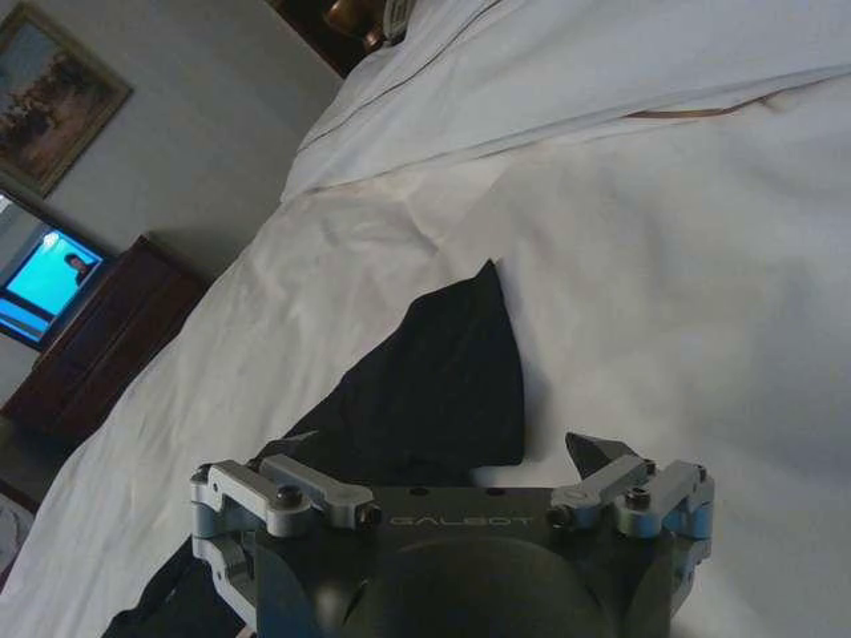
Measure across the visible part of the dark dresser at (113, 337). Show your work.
Real size ≈ 113.8 cm
Edges: (41, 431), (175, 258)
Size in the image = √((175 − 41)² + (431 − 258)²) = 219 px
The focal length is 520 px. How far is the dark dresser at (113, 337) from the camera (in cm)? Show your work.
Distance from the camera = focal length × real size / size in the image = 520 × 113.8 / 219 = 270.2 cm
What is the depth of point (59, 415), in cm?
273.5
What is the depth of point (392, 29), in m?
1.96
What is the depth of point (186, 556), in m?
0.52
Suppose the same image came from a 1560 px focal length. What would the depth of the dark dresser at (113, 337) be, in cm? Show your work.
Distance from the camera = focal length × real size / size in the image = 1560 × 113.8 / 219 = 810.6 cm
